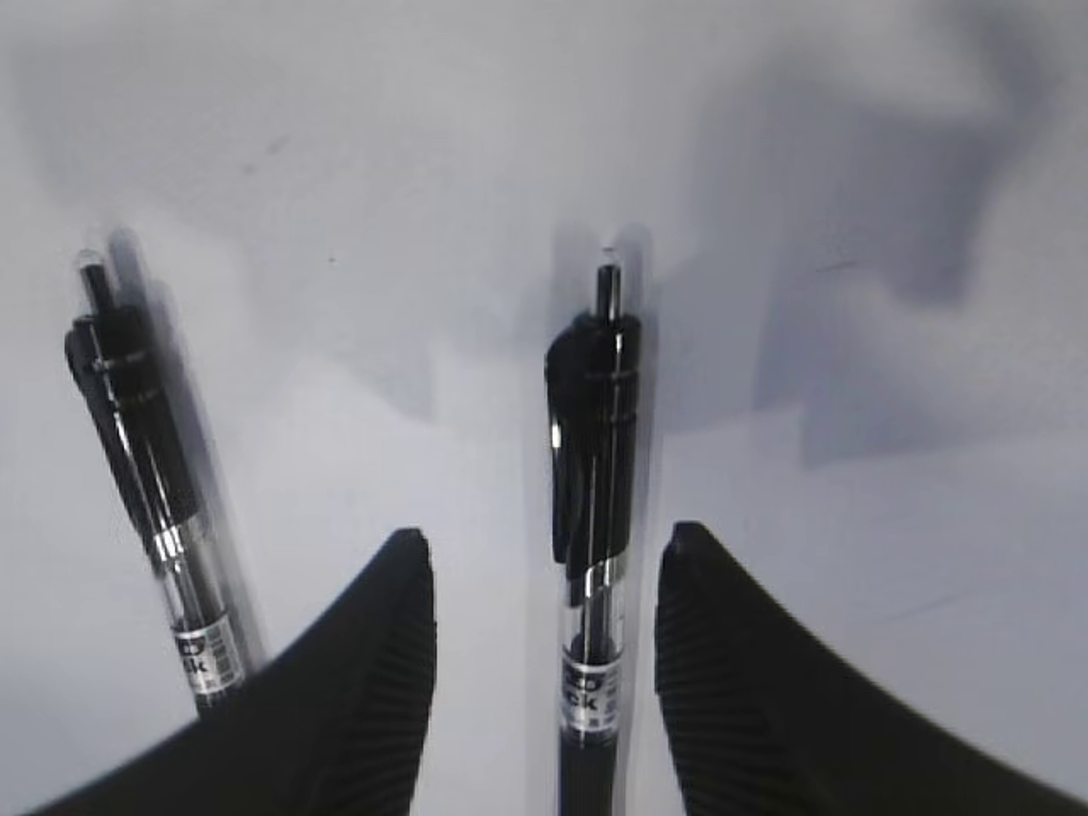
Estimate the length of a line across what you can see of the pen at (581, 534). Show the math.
Real size ~ 1.4 cm
Edge pixels: (553, 533), (628, 536)
Size in the image = sqrt((628 - 553)**2 + (536 - 533)**2) = 75 px
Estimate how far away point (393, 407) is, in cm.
15.6
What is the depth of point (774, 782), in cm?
6.7
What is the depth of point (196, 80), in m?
0.140
